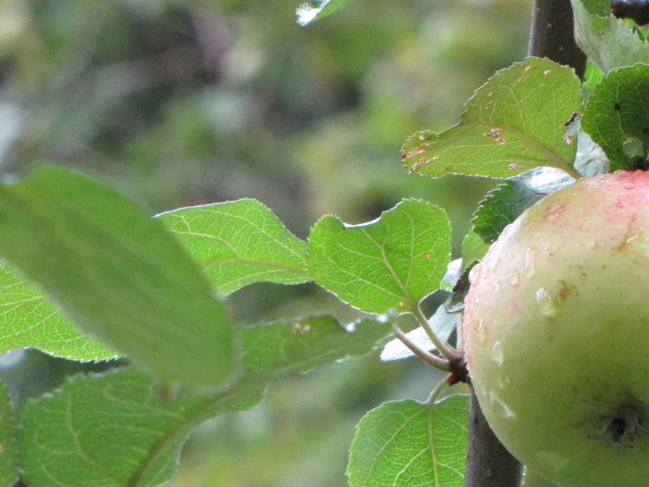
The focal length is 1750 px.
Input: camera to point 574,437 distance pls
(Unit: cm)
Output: 31.8
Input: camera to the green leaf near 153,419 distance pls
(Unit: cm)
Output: 31.6
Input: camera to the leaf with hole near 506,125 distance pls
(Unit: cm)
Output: 34.3
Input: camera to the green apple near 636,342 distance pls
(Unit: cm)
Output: 30.3
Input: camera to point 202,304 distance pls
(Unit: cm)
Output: 25.8
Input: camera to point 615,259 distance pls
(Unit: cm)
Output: 30.6
